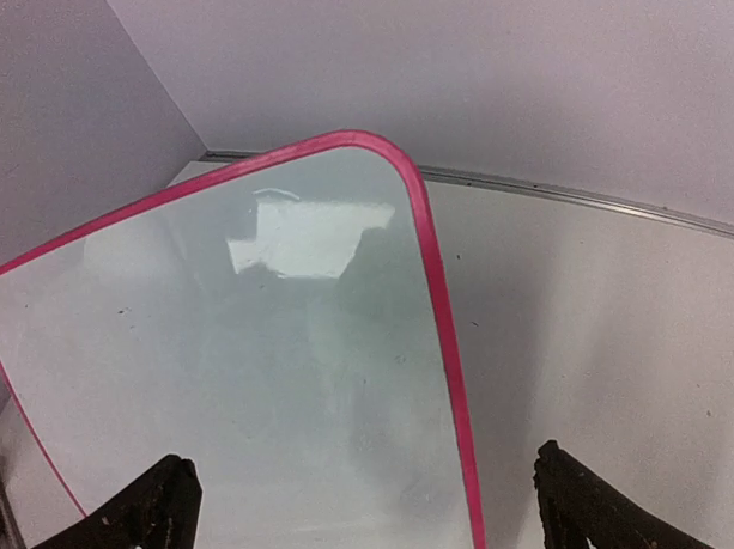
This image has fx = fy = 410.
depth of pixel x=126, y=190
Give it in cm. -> 73.7 cm
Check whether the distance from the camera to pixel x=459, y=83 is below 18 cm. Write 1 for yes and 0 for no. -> 0
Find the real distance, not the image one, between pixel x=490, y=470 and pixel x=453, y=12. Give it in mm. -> 403 mm
